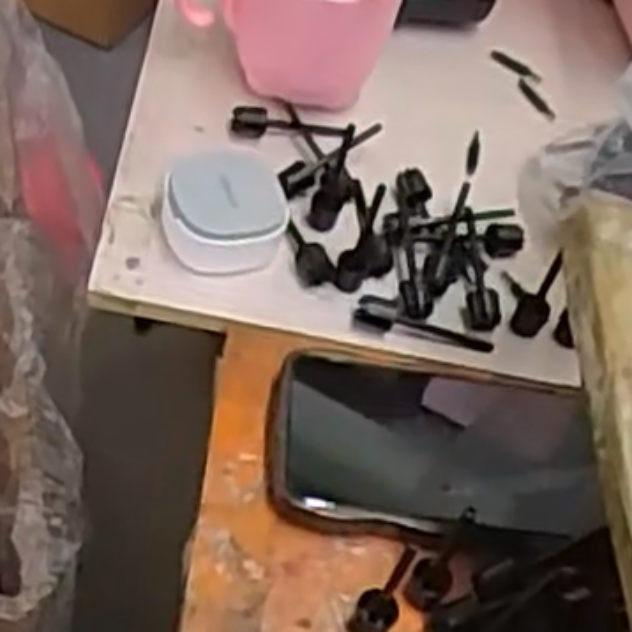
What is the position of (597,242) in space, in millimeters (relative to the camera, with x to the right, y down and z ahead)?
(94, -25, 424)

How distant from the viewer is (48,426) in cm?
79.3

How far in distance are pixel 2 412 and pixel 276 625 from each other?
15.31 inches

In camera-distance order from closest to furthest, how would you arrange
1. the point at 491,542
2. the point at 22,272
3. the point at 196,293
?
the point at 491,542 → the point at 196,293 → the point at 22,272

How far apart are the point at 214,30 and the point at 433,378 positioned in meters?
0.232

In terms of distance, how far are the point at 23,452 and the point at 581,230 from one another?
1.516 feet

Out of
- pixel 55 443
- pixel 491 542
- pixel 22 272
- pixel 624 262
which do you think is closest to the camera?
pixel 624 262

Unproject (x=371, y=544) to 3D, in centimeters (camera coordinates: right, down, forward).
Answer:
(2.1, 8.7, 48.9)

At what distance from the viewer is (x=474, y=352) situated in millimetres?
565

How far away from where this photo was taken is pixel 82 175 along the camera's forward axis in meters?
1.157

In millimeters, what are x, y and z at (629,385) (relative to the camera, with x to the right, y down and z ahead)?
(94, 21, 386)

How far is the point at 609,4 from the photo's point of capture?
77.0cm

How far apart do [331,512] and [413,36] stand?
31.8 centimetres

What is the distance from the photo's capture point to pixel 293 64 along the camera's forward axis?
24.33 inches

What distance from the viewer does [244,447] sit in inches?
19.84

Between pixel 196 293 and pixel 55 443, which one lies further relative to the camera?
pixel 55 443

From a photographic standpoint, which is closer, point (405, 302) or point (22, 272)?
point (405, 302)

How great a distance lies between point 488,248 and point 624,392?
0.228 metres

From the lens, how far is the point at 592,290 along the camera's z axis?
0.415m

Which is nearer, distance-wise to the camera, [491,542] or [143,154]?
[491,542]

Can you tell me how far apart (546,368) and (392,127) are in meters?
0.147

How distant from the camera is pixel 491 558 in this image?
0.487 meters

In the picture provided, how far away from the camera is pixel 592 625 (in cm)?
46.8
